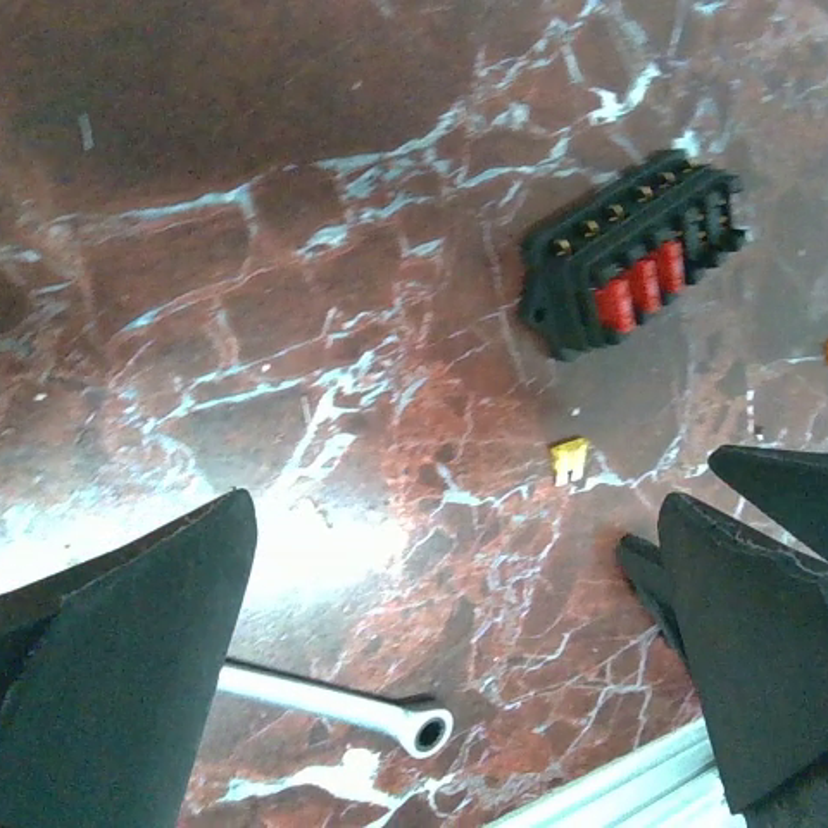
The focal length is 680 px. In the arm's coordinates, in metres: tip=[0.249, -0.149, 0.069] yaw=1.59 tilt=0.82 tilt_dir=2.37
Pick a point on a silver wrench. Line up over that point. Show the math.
Silver wrench: pixel (337, 704)
Going straight down, the gripper lands at: (288, 409)
Error right in the image ≈ 0.006 m
Error up in the image ≈ -0.112 m
Image right, in the arm's axes = (cos(yaw), sin(yaw)) = (cos(1.59), sin(1.59)) = (-0.019, 1.000)
Image up, in the arm's axes = (-sin(yaw), cos(yaw)) = (-1.000, -0.019)
Move = error right × image right + error up × image up = 0.006 × (-0.019, 1.000) + (-0.112) × (-1.000, -0.019) = (0.112, 0.008) m
Target = tip + move = (0.249, -0.149) + (0.112, 0.008) = (0.361, -0.141) m
Length of the move = √(0.112² + 0.008²) = 0.112 m
Lined up already (within 0.02 m)? 0.112 ≥ 0.02, so no
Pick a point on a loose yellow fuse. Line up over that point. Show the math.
Loose yellow fuse: pixel (568, 456)
Going straight down, the gripper lands at: (288, 409)
Error right in the image ≈ 0.122 m
Error up in the image ≈ -0.045 m
Image right, in the arm's axes = (cos(yaw), sin(yaw)) = (cos(1.59), sin(1.59)) = (-0.019, 1.000)
Image up, in the arm's axes = (-sin(yaw), cos(yaw)) = (-1.000, -0.019)
Move = error right × image right + error up × image up = 0.122 × (-0.019, 1.000) + (-0.045) × (-1.000, -0.019) = (0.043, 0.123) m
Target = tip + move = (0.249, -0.149) + (0.043, 0.123) = (0.292, -0.026) m
Length of the move = √(0.043² + 0.123²) = 0.130 m
Lined up already (within 0.02 m)? 0.130 ≥ 0.02, so no
